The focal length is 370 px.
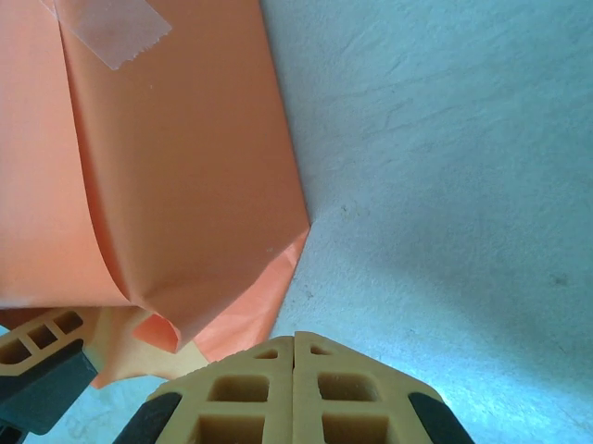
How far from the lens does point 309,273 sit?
13.3cm

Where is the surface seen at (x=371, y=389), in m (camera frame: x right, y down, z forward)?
(0.015, 0.033, 0.070)

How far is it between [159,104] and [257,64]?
0.131 ft

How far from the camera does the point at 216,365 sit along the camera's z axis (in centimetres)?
7.5

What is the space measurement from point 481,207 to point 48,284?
0.117 meters

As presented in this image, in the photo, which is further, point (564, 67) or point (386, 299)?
point (386, 299)

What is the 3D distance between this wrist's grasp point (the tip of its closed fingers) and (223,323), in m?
0.068

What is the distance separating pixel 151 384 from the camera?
0.217m

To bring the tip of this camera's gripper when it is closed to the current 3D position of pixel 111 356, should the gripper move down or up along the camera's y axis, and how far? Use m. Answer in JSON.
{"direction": "down", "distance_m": 0.035}

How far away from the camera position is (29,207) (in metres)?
0.091

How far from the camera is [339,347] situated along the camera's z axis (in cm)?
8.2

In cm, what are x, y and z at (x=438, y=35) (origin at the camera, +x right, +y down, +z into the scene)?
(3.8, -4.9, 9.6)

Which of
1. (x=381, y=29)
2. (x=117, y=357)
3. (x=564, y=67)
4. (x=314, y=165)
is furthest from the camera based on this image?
(x=117, y=357)

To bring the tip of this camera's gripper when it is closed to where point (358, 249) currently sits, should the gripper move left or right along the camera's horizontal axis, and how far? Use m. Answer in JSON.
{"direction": "right", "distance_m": 0.020}

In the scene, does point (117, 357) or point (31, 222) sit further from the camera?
point (117, 357)

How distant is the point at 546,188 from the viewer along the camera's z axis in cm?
8.5

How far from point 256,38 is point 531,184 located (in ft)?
0.291

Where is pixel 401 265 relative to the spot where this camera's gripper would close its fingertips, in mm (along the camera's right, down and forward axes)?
(32, -20, 17)

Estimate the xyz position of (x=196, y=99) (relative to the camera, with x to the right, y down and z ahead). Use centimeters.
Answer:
(-2.5, -3.1, 9.3)

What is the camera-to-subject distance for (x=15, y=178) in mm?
93

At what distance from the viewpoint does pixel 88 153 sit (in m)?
0.076

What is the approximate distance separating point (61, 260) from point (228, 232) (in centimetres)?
4.1

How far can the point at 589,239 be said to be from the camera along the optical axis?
81 mm

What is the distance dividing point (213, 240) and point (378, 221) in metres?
0.051

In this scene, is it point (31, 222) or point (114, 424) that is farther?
point (114, 424)

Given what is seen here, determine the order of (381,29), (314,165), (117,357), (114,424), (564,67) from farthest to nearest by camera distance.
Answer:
(114,424) > (117,357) > (314,165) > (381,29) > (564,67)

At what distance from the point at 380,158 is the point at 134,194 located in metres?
0.069
